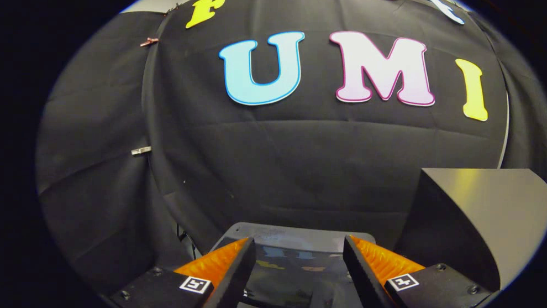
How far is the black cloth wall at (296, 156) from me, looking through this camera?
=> Roughly 0.619 metres.
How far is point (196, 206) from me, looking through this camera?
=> Roughly 0.874 metres.
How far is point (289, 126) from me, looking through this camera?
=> Roughly 0.600 metres.
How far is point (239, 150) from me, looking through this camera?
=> Roughly 0.681 metres.
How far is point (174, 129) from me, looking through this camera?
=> Roughly 0.775 metres.
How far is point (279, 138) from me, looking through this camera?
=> Roughly 0.621 metres.
